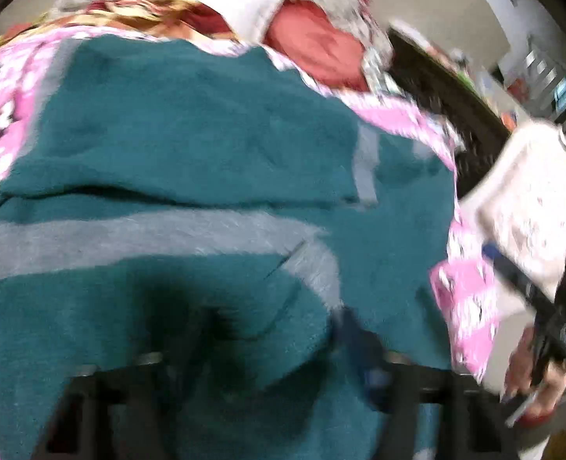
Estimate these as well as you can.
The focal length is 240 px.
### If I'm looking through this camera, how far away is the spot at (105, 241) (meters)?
0.10 m

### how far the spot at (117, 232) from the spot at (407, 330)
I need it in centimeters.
23 cm

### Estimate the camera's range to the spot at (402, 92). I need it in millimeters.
731 mm

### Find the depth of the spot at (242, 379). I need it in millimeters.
108 mm

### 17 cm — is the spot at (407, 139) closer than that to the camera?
nope

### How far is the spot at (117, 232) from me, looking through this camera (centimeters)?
11 cm

